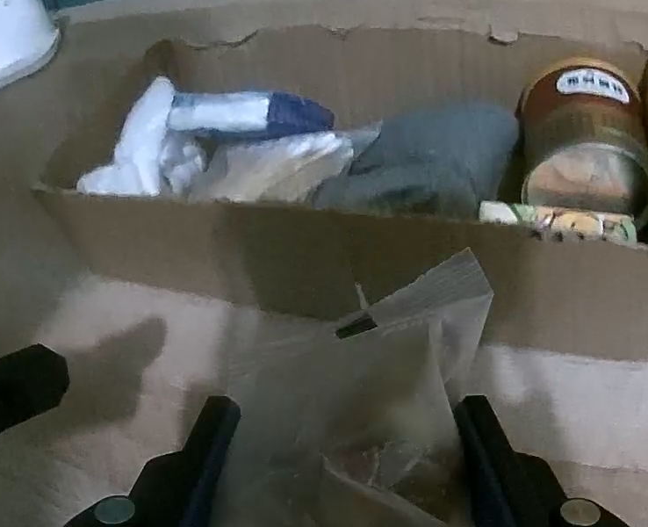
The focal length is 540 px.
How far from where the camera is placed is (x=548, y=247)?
0.457ft

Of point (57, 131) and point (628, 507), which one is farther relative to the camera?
point (57, 131)

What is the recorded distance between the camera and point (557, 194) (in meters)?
0.191

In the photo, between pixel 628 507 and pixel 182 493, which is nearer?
pixel 182 493

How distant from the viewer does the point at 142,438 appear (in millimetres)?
197

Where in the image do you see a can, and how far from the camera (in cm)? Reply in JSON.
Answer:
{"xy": [586, 140], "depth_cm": 17.2}

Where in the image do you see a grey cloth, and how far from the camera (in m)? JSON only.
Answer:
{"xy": [433, 166], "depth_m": 0.201}

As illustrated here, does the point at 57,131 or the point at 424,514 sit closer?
the point at 424,514

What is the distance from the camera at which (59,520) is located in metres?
0.178

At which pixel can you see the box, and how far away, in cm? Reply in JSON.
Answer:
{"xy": [561, 288], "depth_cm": 15.2}

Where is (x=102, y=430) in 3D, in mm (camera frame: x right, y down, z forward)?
(-92, 69, 202)

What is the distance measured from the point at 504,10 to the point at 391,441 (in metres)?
0.393

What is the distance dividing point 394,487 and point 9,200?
1.117 ft

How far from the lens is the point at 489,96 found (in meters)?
0.238

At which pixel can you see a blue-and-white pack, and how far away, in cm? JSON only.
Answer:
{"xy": [248, 111], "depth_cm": 21.7}

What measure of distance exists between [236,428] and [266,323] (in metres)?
0.113

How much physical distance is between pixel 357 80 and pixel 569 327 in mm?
157

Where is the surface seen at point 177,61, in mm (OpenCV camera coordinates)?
(-82, -112, 279)

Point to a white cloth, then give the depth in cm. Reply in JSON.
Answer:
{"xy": [143, 148], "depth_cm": 24.0}

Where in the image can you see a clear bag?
(354,447)

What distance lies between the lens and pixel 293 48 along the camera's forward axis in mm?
255

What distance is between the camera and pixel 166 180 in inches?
9.60

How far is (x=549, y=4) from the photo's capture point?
382 millimetres
